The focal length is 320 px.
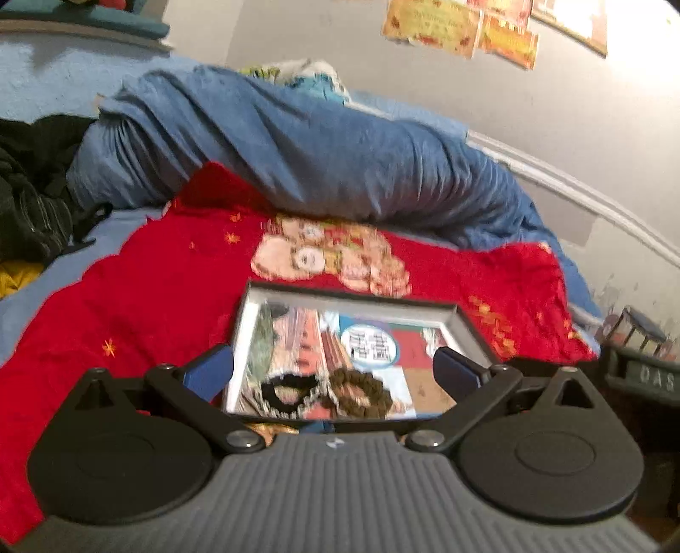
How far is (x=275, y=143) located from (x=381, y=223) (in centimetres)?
36.0

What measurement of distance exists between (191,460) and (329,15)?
1.465m

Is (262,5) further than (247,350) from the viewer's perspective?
Yes

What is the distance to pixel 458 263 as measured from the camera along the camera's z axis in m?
0.718

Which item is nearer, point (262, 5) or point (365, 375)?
point (365, 375)

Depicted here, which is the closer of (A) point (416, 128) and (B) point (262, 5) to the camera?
(A) point (416, 128)

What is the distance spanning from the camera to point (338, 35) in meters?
1.042

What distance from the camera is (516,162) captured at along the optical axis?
1.080m

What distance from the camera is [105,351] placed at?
0.264 meters

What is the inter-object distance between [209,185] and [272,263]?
0.754 ft

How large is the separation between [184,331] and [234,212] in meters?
0.387

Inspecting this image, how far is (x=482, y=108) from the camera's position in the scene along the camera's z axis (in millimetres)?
1044

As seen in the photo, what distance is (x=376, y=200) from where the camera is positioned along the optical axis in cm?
71.8

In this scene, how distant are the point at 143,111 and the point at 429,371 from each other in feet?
2.245

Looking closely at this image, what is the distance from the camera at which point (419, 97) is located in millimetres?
1090

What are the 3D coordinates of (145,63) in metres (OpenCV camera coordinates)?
(-0.636, -0.691, 0.741)

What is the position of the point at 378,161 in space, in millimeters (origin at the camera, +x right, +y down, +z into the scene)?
(92, -239, 659)

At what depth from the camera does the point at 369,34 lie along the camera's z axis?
101.9cm

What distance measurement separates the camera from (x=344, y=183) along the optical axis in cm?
67.0

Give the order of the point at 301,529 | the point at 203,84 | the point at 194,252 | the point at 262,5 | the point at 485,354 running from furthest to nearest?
1. the point at 262,5
2. the point at 203,84
3. the point at 194,252
4. the point at 485,354
5. the point at 301,529

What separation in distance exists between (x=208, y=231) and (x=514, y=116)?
3.927 feet

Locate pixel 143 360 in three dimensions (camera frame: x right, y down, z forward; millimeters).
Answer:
(-198, 92, 273)

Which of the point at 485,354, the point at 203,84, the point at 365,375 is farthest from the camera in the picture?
the point at 203,84
